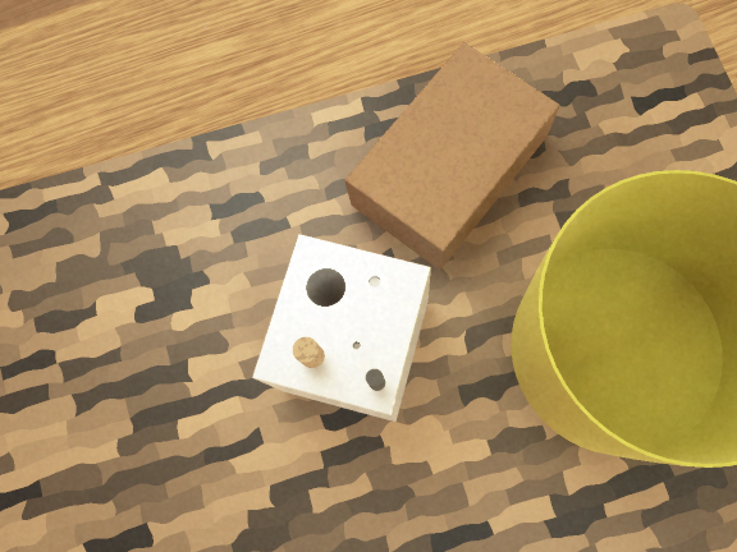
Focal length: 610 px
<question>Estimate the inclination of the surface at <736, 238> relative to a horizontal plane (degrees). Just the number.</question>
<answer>88</answer>
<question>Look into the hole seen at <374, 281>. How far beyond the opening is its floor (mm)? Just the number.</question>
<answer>5</answer>
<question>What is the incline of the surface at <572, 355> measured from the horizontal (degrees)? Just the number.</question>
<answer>0</answer>
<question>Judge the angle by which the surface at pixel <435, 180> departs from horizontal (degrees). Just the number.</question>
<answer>0</answer>
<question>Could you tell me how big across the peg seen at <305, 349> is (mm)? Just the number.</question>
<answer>13</answer>
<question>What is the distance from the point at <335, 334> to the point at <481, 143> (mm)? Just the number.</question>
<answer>159</answer>
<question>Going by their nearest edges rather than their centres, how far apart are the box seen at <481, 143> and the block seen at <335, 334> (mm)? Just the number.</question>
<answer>23</answer>
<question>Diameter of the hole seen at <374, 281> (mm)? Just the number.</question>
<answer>7</answer>
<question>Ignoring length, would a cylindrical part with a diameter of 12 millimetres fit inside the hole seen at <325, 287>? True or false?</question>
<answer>True.</answer>
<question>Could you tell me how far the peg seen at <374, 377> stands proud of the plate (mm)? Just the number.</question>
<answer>23</answer>
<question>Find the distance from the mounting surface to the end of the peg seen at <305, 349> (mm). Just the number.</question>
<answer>22</answer>
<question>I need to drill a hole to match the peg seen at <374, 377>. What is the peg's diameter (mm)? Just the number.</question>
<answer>9</answer>
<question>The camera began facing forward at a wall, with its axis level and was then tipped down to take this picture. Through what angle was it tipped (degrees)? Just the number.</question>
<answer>73</answer>
